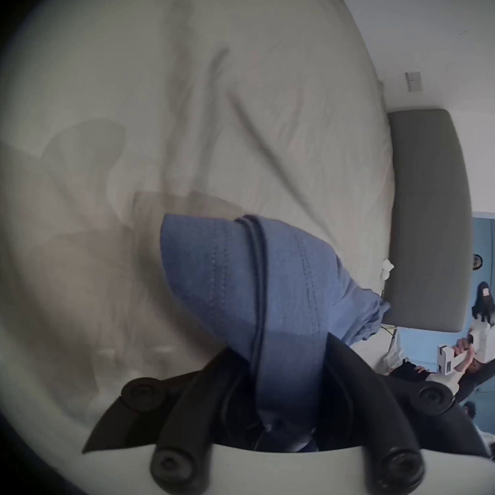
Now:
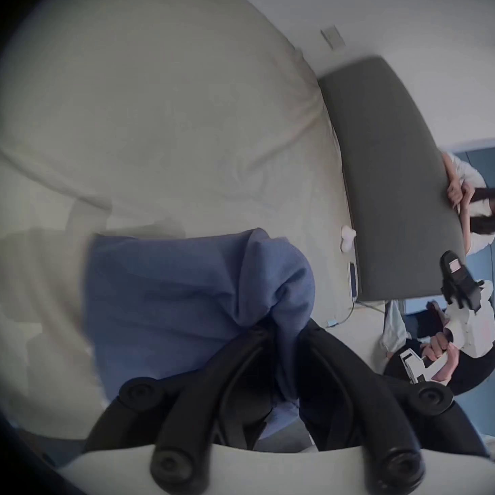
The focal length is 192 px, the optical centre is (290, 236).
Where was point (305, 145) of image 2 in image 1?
[382, 190]
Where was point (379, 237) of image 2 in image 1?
[408, 273]
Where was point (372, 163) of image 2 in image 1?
[418, 211]
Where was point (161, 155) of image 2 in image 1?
[342, 205]
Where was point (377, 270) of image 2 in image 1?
[401, 299]
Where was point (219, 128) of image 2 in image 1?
[358, 181]
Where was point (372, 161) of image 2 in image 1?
[419, 209]
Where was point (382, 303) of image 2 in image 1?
[393, 328]
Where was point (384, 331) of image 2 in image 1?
[389, 350]
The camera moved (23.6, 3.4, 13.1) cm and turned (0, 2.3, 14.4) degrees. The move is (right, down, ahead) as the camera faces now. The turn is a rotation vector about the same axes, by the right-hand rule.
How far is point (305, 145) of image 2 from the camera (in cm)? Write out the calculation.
In image 1: (382, 190)
Lens distortion: too large to triangulate
Depth ≈ 59.9 cm
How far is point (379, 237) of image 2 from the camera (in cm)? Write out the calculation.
In image 1: (408, 273)
Lens distortion: too large to triangulate
Depth ≈ 78.1 cm
